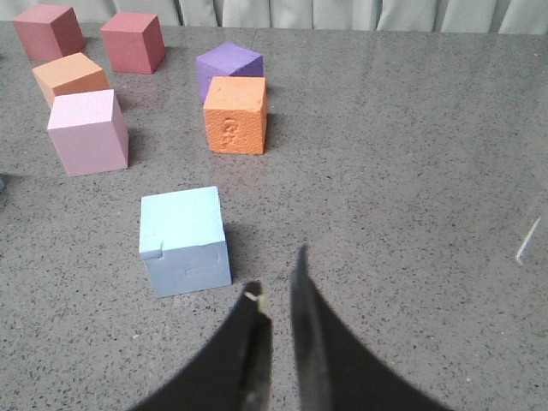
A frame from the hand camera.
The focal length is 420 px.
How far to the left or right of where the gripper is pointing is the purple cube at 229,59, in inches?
Left by 2.2 inches.
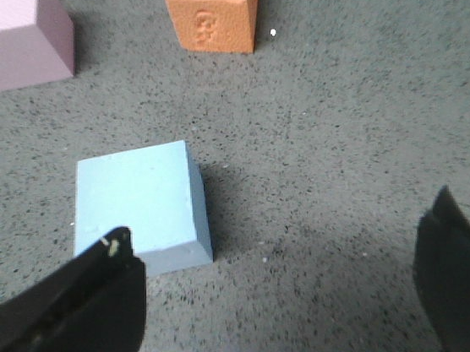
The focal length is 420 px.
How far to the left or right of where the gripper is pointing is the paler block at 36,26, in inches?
Left by 6.4 inches.
